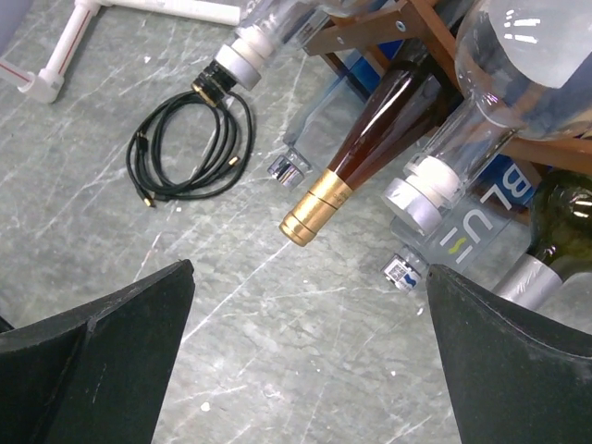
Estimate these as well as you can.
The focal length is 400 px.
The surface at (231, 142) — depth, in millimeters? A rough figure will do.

522

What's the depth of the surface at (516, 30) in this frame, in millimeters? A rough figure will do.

186

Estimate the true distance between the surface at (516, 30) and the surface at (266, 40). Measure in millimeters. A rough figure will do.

149

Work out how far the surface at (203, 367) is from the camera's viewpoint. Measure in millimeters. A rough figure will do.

475

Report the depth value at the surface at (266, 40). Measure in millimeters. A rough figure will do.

262

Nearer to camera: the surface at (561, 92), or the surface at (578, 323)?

surface at (561, 92)

